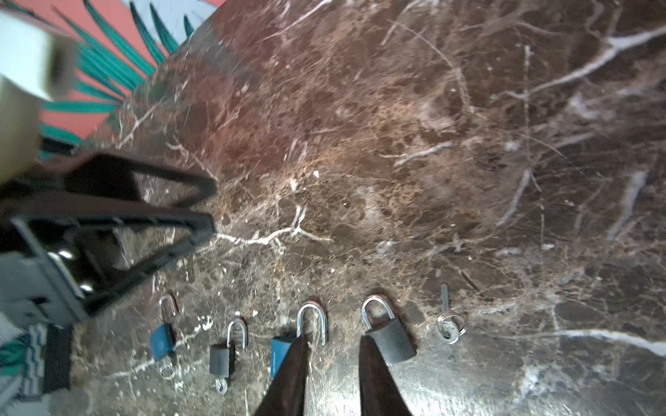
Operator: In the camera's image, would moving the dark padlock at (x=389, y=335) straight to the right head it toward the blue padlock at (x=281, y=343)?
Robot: no
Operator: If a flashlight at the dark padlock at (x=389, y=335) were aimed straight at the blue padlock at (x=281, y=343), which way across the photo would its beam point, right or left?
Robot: left
